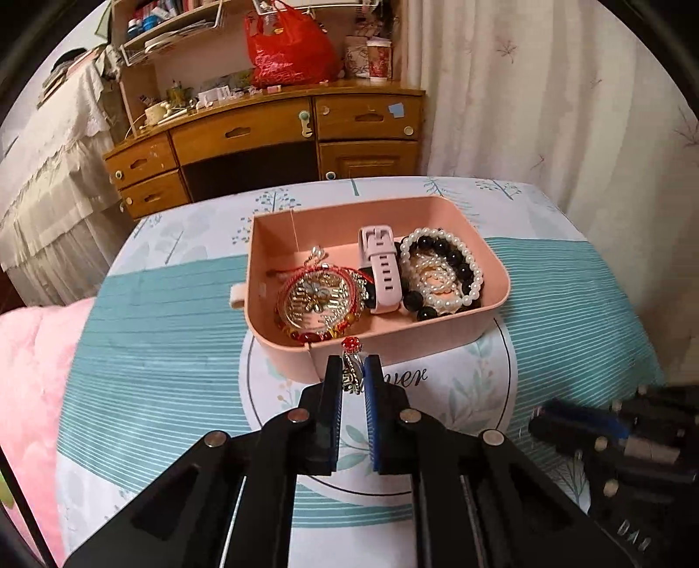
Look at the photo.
Input: What's the camera depth reading for the pink jewelry box located at (x=437, y=334)? Answer in mm.
Output: 157
Input: I'm trying to figure out how much farther back the pink watch located at (x=380, y=271) is than the red bead located at (x=351, y=344). Any idea? Answer in mm.
Output: 39
Input: What distance separates the teal striped cloth located at (x=153, y=350) from the camera? Answer in mm.
Output: 185
